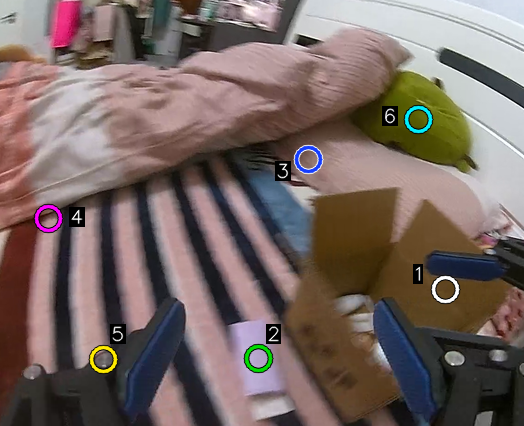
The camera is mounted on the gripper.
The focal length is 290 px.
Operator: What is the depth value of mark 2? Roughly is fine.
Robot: ~26 cm
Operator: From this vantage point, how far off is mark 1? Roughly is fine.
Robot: ~26 cm
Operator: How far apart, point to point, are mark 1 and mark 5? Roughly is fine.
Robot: ~32 cm
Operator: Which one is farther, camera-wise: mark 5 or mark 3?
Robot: Mark 3
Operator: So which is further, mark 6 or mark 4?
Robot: Mark 6
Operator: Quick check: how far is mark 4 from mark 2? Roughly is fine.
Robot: ~40 cm
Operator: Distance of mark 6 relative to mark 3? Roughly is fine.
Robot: ~29 cm
